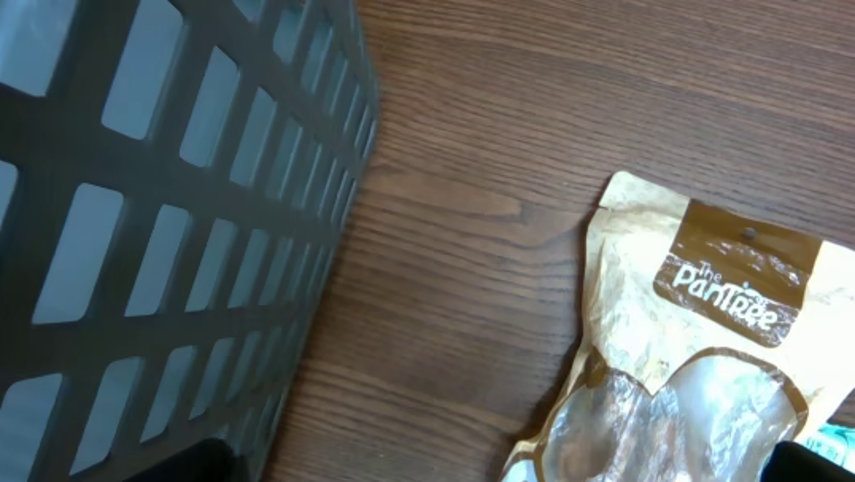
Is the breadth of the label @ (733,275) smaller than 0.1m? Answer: yes
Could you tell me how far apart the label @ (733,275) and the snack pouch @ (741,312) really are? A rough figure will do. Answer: ~2cm
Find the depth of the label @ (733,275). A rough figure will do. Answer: 26cm from the camera.
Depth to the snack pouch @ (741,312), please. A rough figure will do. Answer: The snack pouch @ (741,312) sits about 26cm away.
